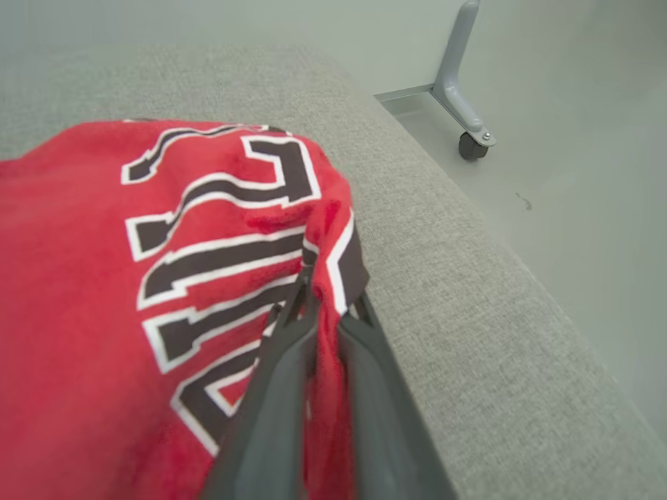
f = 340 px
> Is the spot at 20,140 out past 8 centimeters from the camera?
yes
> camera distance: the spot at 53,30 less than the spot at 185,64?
no
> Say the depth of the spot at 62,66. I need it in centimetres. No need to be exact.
23 centimeters
